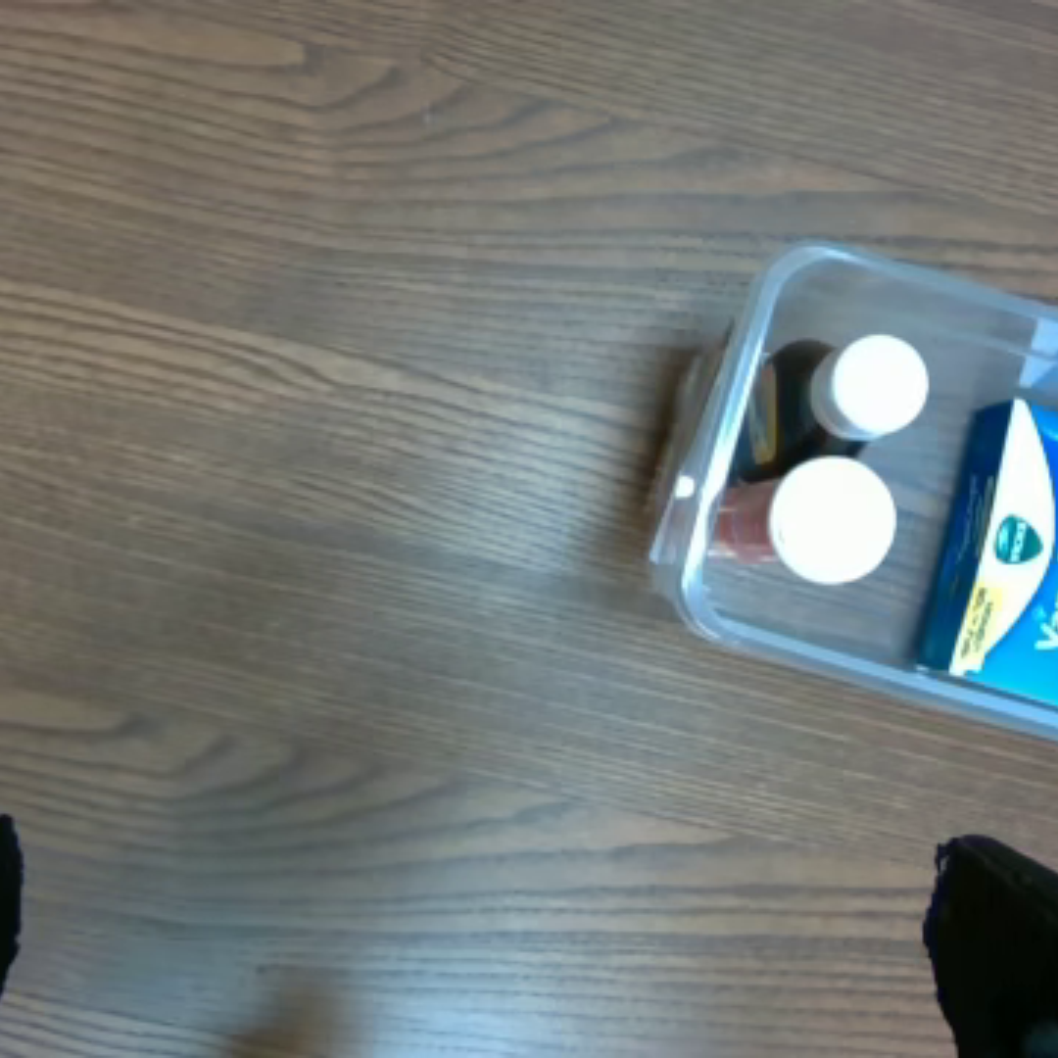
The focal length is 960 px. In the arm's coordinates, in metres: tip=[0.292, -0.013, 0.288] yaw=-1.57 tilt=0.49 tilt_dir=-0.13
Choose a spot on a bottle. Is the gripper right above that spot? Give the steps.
Bottle: pixel (809, 518)
Going straight down, the gripper lands at: (418, 632)
Error right in the image ≈ 0.104 m
Error up in the image ≈ 0.043 m
Image right, in the arm's axes = (cos(yaw), sin(yaw)) = (cos(-1.57), sin(-1.57)) = (0.001, -1.000)
Image up, in the arm's axes = (-sin(yaw), cos(yaw)) = (1.000, 0.001)
Move = error right × image right + error up × image up = 0.104 × (0.001, -1.000) + 0.043 × (1.000, 0.001) = (0.043, -0.104) m
Goal = tip + move = (0.292, -0.013) + (0.043, -0.104) = (0.335, -0.117) m
Distance to move = √(0.043² + (-0.104)²) = 0.113 m
Lined up (within 0.02 m)? 0.113 ≥ 0.02, so no
